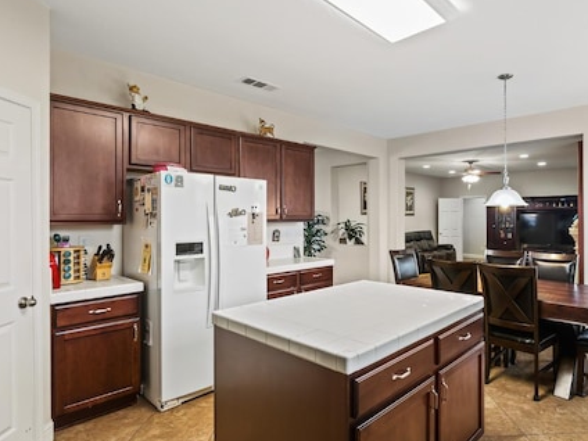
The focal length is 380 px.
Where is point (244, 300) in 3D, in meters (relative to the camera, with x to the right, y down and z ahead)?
(-0.37, 0.66, 3.24)

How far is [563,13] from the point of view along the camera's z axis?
2054 millimetres

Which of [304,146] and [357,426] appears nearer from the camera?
[357,426]

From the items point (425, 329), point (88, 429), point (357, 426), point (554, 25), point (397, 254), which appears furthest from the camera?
point (397, 254)

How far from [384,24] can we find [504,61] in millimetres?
1210

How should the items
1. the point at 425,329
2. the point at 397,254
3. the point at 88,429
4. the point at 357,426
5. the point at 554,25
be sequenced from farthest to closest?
the point at 397,254 > the point at 88,429 > the point at 554,25 > the point at 425,329 > the point at 357,426

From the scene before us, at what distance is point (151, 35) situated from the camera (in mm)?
2754

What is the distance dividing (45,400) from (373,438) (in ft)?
6.85

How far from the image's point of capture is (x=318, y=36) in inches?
101

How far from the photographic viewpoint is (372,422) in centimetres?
130

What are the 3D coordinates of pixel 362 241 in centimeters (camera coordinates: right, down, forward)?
(126, 38, 664)

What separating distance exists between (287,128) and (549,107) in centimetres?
301

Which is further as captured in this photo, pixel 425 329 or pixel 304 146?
pixel 304 146

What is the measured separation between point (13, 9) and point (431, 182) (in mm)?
9161

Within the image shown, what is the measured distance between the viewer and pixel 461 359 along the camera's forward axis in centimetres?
179

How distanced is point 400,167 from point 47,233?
4650 millimetres

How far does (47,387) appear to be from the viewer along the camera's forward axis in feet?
8.20

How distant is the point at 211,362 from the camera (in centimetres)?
305

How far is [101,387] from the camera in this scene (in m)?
2.79

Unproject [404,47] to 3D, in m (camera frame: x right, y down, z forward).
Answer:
(0.82, -1.27, 2.66)

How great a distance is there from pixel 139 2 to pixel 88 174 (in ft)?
4.26

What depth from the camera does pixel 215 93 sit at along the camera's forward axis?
3.92 metres

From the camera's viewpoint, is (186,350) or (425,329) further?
(186,350)
